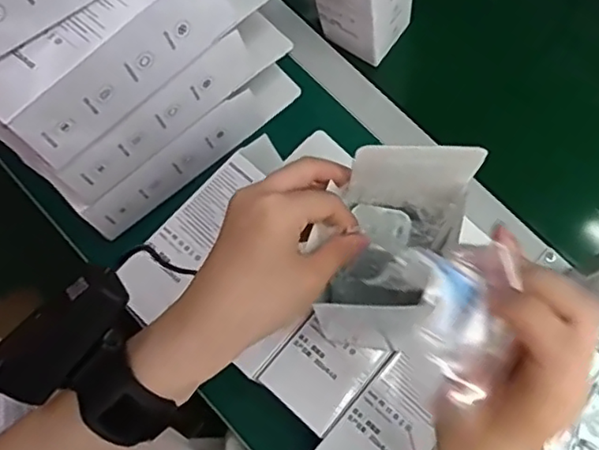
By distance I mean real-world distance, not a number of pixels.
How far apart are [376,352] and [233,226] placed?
23.9cm

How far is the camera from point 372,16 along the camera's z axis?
564 millimetres

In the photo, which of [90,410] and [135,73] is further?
[135,73]

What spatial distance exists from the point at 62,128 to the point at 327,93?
285 millimetres

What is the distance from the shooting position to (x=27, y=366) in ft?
1.031

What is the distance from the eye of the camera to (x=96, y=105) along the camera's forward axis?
1.565 ft

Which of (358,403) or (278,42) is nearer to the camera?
(358,403)

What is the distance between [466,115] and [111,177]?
0.616 metres

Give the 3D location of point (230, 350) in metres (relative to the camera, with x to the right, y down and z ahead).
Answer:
(-0.034, 0.064, 0.321)

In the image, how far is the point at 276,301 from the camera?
1.040 ft

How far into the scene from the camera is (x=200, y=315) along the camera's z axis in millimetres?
321

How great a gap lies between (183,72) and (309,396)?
11.55 inches

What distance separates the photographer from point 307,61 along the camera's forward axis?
637 millimetres

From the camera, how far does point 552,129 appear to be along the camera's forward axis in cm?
86.6

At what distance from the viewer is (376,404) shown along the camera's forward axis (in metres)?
0.499

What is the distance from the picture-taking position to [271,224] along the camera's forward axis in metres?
0.306

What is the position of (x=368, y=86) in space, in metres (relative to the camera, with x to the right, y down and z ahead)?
(0.080, -0.157, 0.667)

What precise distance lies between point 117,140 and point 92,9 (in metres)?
0.112

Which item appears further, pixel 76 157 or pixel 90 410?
pixel 76 157

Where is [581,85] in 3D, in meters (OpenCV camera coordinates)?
(0.406, -0.200, 0.807)

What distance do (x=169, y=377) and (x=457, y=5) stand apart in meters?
0.762

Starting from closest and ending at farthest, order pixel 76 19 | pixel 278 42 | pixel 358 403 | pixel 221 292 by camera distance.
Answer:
pixel 221 292 < pixel 76 19 < pixel 358 403 < pixel 278 42

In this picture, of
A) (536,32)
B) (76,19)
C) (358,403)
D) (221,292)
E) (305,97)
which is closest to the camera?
(221,292)
